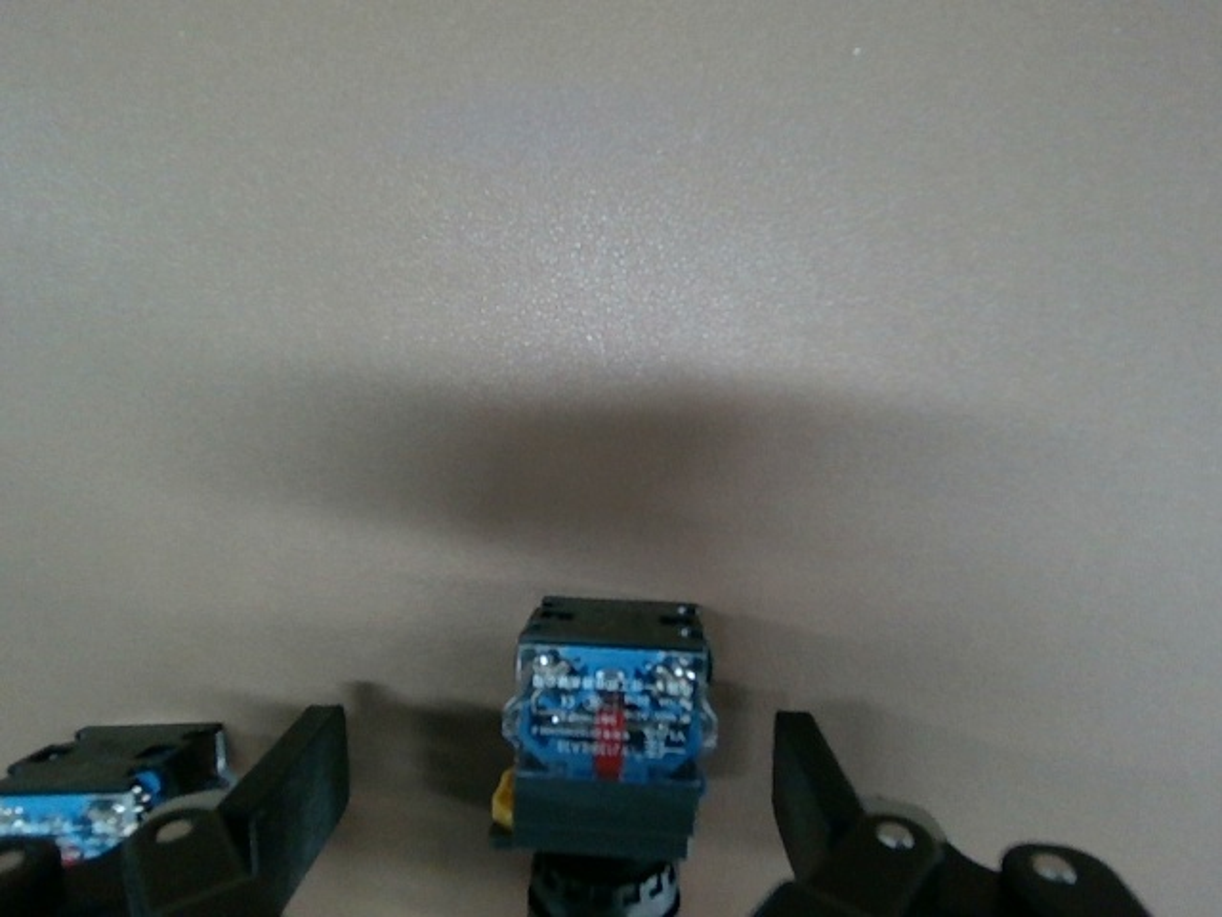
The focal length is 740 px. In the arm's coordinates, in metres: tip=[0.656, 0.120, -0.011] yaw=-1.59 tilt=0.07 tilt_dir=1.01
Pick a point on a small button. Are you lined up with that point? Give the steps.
Small button: at (608, 734)
Spot straight below the gripper: (567, 730)
Offset right in the image ≈ 0.012 m
Offset up in the image ≈ 0.016 m
Image right, in the arm's axes = (cos(yaw), sin(yaw)) = (cos(-1.59), sin(-1.59)) = (-0.019, -1.000)
Image up, in the arm's axes = (-sin(yaw), cos(yaw)) = (1.000, -0.019)
Move = offset right * image right + offset up * image up = 0.012 * (-0.019, -1.000) + 0.016 * (1.000, -0.019) = (0.016, -0.012) m
New position = tip + move = (0.656, 0.120) + (0.016, -0.012) = (0.672, 0.108) m
Distance to move = sqrt(0.016^2 + (-0.012)^2) = 0.02000 m
Lined up (within 0.02 m)? 0.02000 >= 0.02, so no
